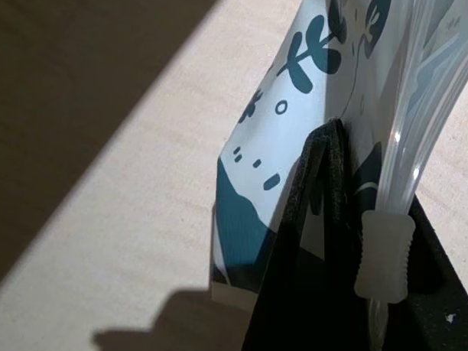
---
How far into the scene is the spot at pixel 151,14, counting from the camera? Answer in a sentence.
The spot at pixel 151,14 is at a depth of 9.1 in.
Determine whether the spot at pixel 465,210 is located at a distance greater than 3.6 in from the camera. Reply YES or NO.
YES.
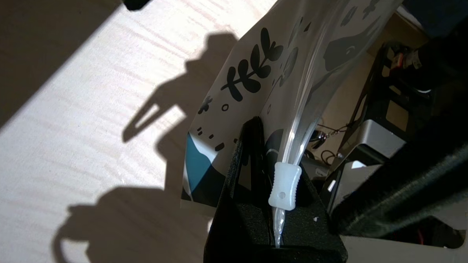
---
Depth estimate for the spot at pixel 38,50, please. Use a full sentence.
The distance from the camera to the spot at pixel 38,50 comes out to 8.2 in.
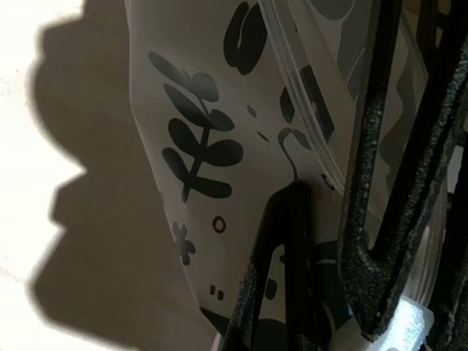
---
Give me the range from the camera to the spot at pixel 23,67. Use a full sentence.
The distance from the camera to the spot at pixel 23,67 comes out to 10.1 in.
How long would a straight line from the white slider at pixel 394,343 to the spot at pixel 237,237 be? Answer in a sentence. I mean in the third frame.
The distance from the white slider at pixel 394,343 to the spot at pixel 237,237 is 2.5 in.
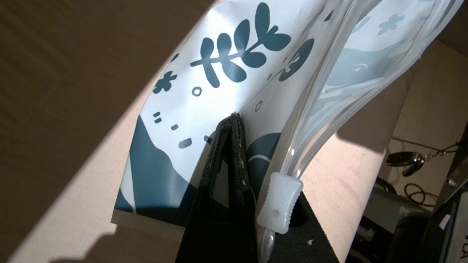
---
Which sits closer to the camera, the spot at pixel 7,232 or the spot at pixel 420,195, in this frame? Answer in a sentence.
Of the spot at pixel 7,232 and the spot at pixel 420,195, the one in front from the camera's view is the spot at pixel 7,232.
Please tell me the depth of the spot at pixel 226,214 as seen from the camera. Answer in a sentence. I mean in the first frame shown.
Seen from the camera, the spot at pixel 226,214 lies at a depth of 7.7 in.
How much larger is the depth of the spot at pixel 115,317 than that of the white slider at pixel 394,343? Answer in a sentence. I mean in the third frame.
Depth-wise, the spot at pixel 115,317 exceeds the white slider at pixel 394,343 by 5.7 in.
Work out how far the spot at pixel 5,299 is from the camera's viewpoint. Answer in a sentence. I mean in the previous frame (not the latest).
The distance between the lens and the spot at pixel 5,299 is 8.3 in.
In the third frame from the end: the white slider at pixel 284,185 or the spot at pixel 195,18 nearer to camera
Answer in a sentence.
Of the two, the white slider at pixel 284,185 and the spot at pixel 195,18, the one nearest the camera is the white slider at pixel 284,185.
